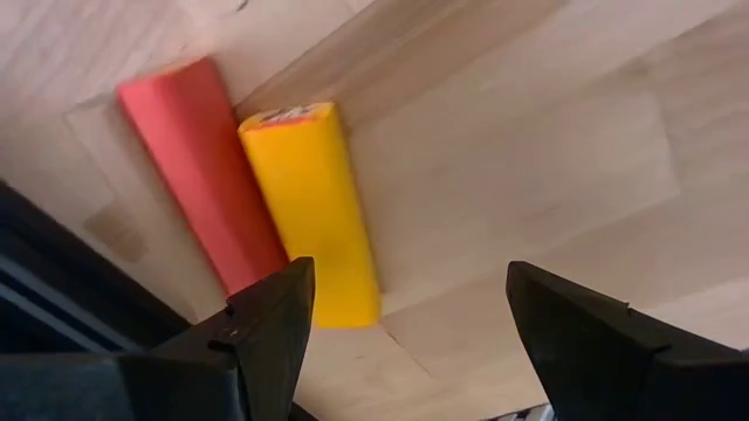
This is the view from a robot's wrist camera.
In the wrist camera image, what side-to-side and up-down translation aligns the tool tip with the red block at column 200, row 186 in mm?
Approximately 57 millimetres to the left and 28 millimetres up.
